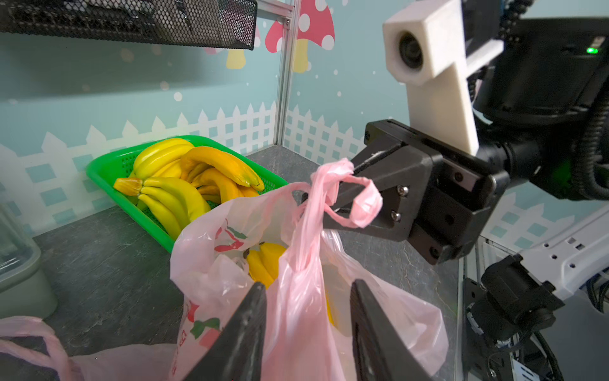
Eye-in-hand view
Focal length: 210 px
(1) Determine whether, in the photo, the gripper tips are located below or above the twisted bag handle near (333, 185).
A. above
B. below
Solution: B. below
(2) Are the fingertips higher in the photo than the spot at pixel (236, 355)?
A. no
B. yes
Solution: B. yes
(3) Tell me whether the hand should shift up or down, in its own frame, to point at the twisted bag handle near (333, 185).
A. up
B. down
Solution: A. up
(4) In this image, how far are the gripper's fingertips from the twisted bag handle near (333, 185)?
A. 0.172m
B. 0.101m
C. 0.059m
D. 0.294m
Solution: C. 0.059m
